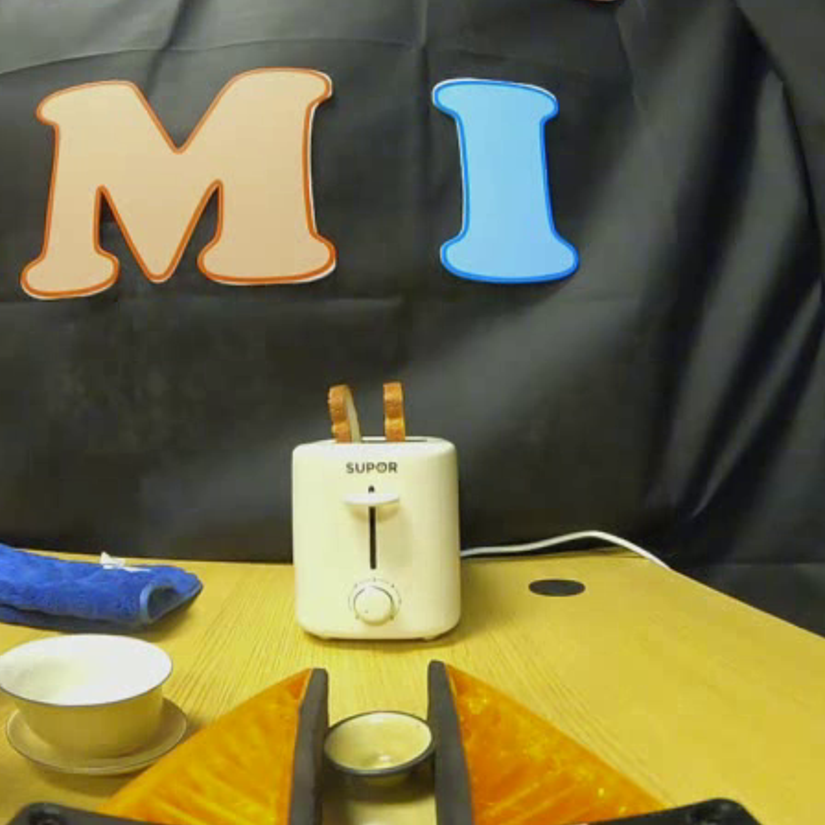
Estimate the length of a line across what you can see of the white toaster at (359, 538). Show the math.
Real size ~ 13.1 cm
Edges: (292, 541), (456, 536)
Size in the image = sqrt((456 - 292)**2 + (541 - 536)**2) = 164 px
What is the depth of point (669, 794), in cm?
19.8
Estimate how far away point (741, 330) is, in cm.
68.5
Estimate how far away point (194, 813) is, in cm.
7.5
